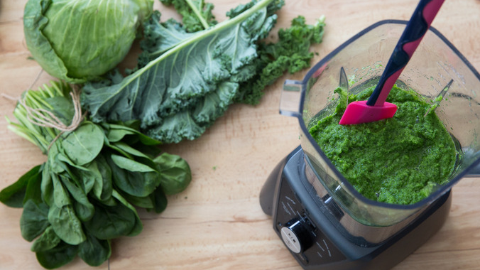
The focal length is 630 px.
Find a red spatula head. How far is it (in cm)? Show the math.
Location: (367, 112)
Endpoints: (341, 117), (396, 108)
Size in the image = sqrt((396 - 341)^2 + (117 - 108)^2) = 56 px
Real size: about 6.0 cm
Distance from the camera = focal length * real size / size in the image = 630 * 6.0 / 56 = 67.5 cm
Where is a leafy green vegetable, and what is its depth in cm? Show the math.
Location: (186, 76)
Endpoints: (94, 120), (281, 3)
Size in the image = sqrt((281 - 94)^2 + (120 - 3)^2) = 221 px
Real size: about 32.3 cm
Distance from the camera = focal length * real size / size in the image = 630 * 32.3 / 221 = 92.1 cm
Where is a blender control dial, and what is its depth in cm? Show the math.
Location: (296, 236)
Endpoints: (290, 221), (302, 251)
Size in the image = sqrt((302 - 290)^2 + (251 - 221)^2) = 32 px
Real size: about 4.1 cm
Distance from the camera = focal length * real size / size in the image = 630 * 4.1 / 32 = 80.7 cm
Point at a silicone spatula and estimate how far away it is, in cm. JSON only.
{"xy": [397, 60], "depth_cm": 57.9}
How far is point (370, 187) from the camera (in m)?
0.687
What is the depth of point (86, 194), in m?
0.851
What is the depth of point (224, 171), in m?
0.931
